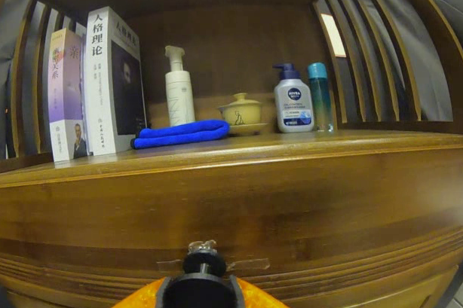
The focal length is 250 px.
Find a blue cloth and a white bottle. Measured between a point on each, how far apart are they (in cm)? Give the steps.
Blue cloth: at (208, 129), depth: about 34.3 cm
White bottle: at (178, 77), depth: about 37.3 cm
Gap across the image: about 12.5 cm
Depth gap = 37.3 - 34.3 = 3.0 cm
Distance = sqrt(gap across the image^2 + depth gap^2) = sqrt(12.5^2 + 3.0^2) = 12.9 cm
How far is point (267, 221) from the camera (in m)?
0.149
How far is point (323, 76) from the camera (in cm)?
35.9
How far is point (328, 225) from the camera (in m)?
0.145
